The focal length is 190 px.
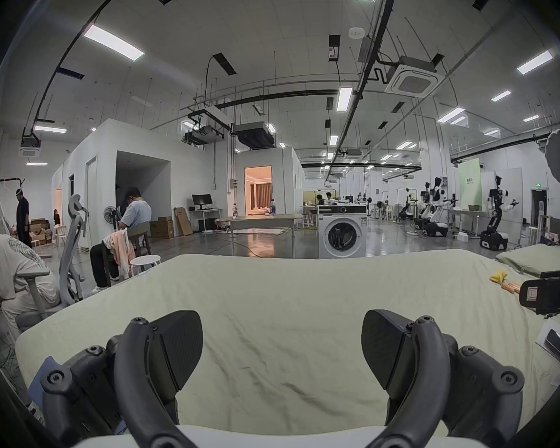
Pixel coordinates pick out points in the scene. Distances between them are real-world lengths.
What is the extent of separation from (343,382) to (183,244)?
4.583 m

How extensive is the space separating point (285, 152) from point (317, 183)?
2166mm

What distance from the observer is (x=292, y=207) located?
702.1 centimetres

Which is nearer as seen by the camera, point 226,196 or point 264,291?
point 264,291

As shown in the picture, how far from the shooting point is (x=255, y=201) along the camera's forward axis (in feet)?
24.741

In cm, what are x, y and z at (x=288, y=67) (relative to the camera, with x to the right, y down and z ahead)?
(24.3, -486.4, 445.2)

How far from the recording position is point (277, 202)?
7.095m

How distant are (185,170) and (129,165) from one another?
1901 mm

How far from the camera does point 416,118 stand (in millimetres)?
5249

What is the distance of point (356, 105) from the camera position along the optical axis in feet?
13.707

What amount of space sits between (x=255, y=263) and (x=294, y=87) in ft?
21.824

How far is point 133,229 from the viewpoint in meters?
1.598

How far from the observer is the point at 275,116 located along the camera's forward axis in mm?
7867

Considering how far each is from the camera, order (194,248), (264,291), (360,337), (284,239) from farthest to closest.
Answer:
(284,239) > (194,248) > (264,291) > (360,337)

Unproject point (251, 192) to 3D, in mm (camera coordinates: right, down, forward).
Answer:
(-1161, -1277, 7530)

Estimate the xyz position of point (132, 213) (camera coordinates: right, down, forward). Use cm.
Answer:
(-155.9, -11.7, 157.6)

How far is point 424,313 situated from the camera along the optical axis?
394mm

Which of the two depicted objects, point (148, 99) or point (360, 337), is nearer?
point (360, 337)

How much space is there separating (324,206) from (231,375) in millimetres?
1998

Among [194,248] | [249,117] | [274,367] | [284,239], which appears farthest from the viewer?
[249,117]

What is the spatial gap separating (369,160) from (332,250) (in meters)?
7.455

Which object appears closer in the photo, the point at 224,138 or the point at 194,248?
the point at 194,248

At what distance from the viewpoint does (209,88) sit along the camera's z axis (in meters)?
5.179
